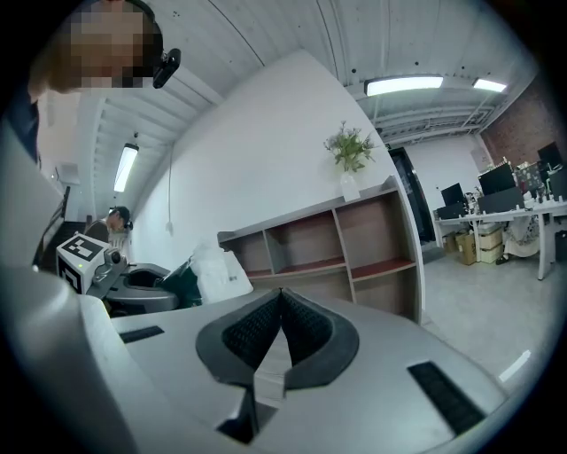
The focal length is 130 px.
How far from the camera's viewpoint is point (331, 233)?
0.60 m

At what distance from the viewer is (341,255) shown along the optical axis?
0.58 m

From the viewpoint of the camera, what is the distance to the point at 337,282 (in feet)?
1.90

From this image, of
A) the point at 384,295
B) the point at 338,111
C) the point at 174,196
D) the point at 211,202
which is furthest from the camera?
the point at 174,196

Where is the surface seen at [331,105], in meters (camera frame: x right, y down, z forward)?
(0.280, -0.702, 0.607)

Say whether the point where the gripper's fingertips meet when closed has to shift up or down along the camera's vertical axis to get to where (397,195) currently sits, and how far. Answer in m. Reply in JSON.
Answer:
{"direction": "up", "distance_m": 0.160}

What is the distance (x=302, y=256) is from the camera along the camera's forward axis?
2.150 ft

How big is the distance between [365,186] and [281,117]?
681mm

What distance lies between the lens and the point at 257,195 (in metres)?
0.78

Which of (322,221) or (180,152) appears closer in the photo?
(322,221)

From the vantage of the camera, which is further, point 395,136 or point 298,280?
point 395,136

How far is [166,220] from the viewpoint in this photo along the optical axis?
52.18 inches

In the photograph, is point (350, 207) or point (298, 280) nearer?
point (350, 207)

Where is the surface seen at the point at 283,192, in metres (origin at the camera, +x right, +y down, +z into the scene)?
(-0.001, -0.170, 0.708)

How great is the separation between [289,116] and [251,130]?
292 millimetres

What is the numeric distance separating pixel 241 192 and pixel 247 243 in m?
0.33

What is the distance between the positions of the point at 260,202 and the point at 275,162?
248 millimetres

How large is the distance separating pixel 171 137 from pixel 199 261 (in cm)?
234.8

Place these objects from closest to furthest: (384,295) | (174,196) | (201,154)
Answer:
1. (384,295)
2. (201,154)
3. (174,196)

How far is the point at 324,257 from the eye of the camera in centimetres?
61.2

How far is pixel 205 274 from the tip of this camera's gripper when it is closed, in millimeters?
89

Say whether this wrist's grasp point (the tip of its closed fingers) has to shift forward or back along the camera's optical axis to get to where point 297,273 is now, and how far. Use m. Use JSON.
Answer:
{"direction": "forward", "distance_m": 0.421}

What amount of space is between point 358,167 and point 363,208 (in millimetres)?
187

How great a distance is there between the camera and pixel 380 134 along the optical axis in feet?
6.48

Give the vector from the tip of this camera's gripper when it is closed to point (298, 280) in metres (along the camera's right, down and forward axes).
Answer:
(0.079, 0.235, 0.549)

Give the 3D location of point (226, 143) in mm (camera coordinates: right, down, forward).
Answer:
(-461, -650, 928)

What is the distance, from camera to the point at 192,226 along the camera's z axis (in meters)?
1.05
